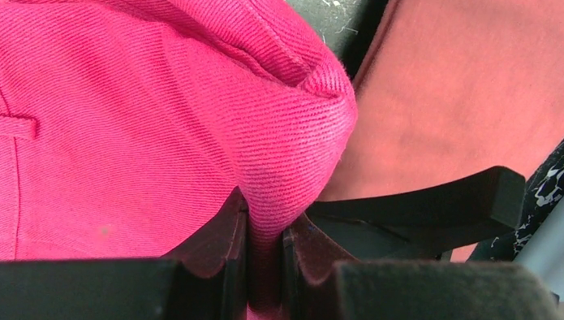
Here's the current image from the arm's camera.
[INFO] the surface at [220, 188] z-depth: 6.9 inches
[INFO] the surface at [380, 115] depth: 8.3 inches
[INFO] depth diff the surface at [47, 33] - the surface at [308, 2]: -1.8 inches
